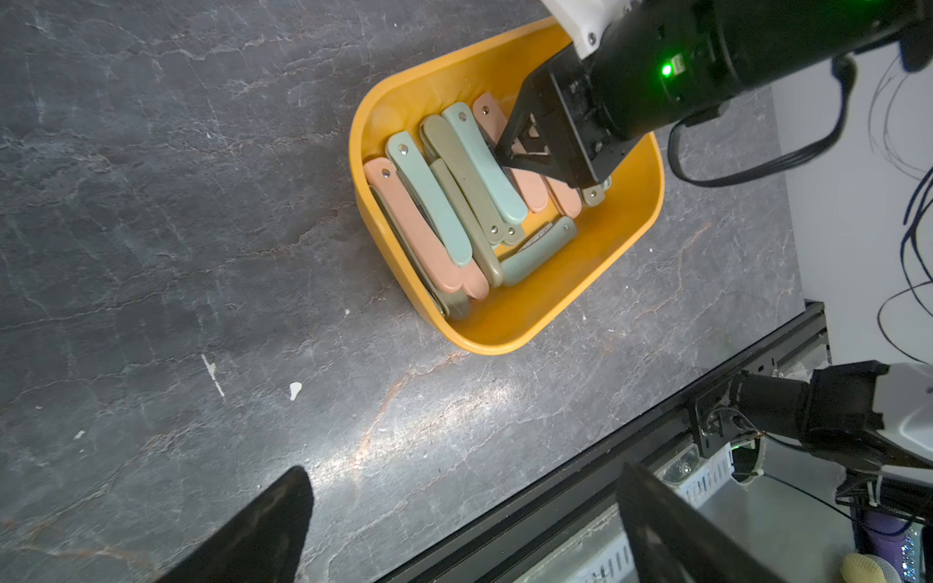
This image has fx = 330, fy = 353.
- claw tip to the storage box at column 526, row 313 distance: 6 inches
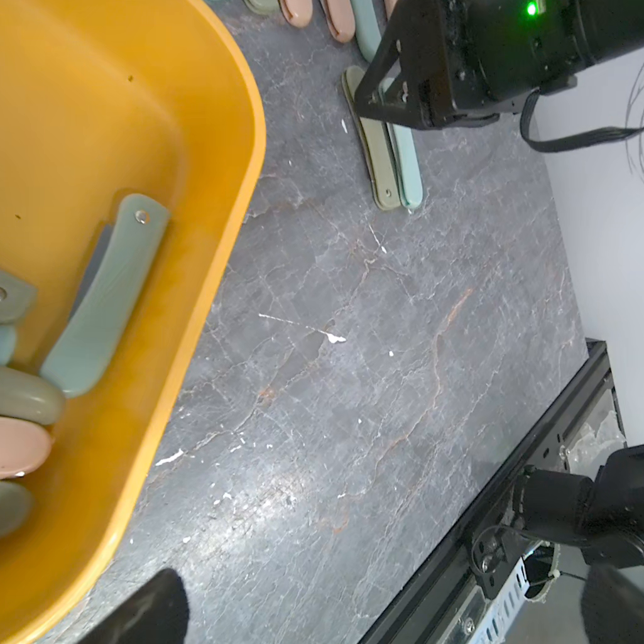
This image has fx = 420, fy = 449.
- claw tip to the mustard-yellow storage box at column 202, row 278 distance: 5 inches
